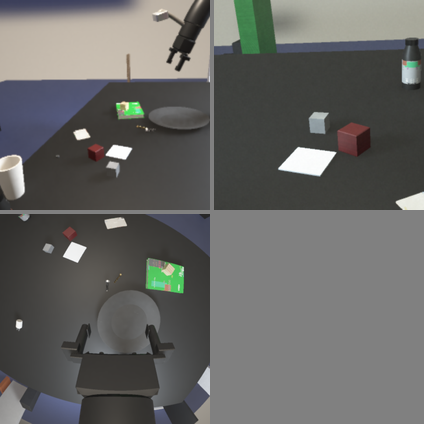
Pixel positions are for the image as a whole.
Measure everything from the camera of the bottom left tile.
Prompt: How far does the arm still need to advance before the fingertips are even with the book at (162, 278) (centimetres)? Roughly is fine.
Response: 29 cm from the fingertips.

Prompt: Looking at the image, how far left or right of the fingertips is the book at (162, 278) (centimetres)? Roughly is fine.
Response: Around 18 cm right.

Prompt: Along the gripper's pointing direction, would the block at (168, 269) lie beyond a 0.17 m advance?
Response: yep

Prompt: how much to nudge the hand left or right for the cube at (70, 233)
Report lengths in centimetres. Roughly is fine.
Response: Around 18 cm left.

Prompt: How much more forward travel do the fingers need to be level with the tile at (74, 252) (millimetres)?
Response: About 304 mm along the axis.

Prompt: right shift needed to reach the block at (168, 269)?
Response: yep

